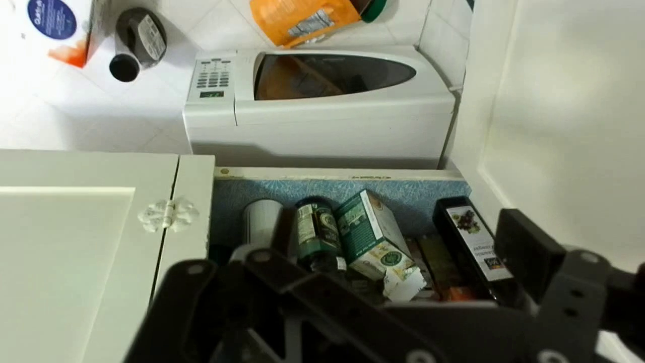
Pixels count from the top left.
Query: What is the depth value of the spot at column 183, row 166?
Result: approximately 0.523m
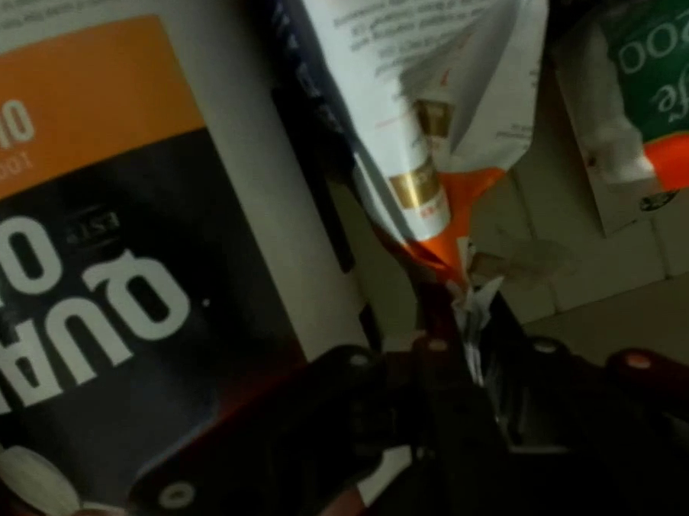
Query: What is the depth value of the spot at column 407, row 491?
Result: approximately 0.086m
